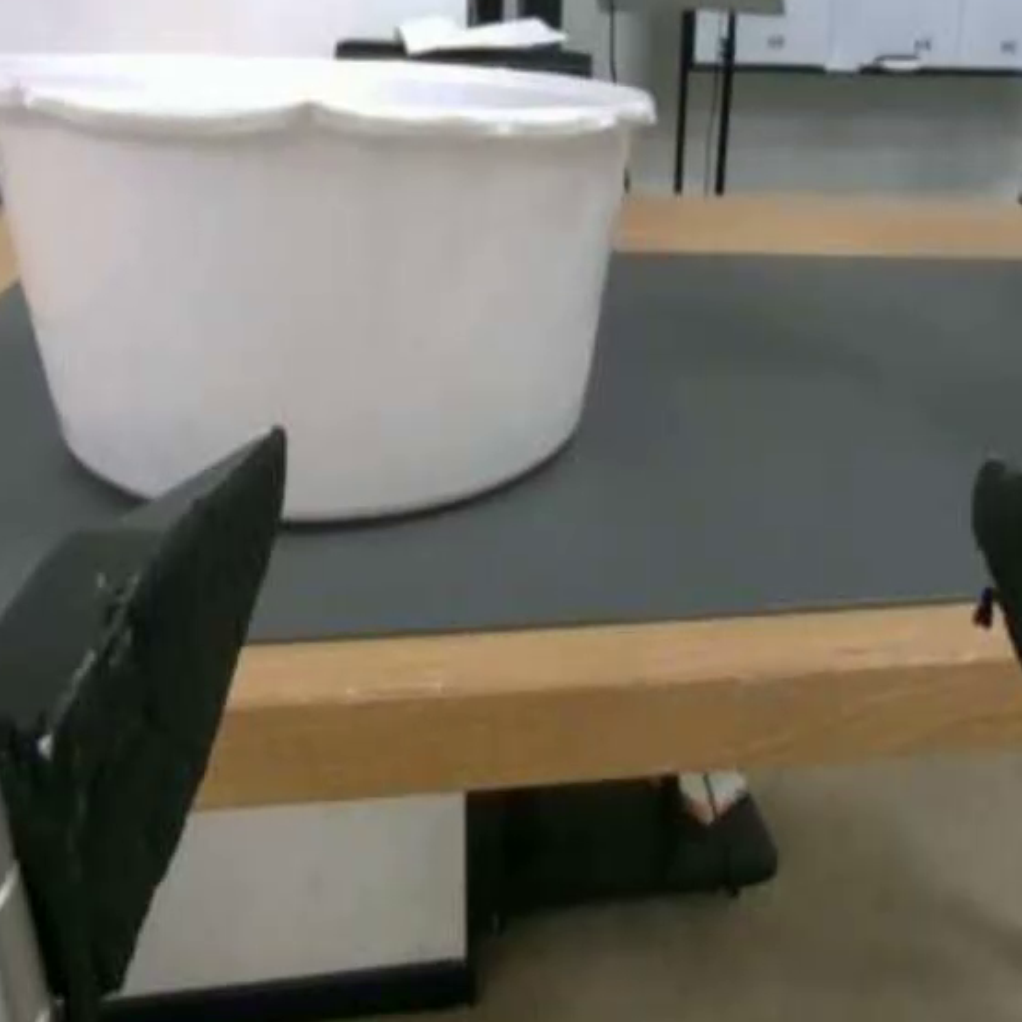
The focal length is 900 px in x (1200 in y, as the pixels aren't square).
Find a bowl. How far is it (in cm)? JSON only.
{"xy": [308, 280], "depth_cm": 23.6}
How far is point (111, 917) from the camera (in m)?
0.085
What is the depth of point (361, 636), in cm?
23.6
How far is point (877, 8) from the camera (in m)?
2.835
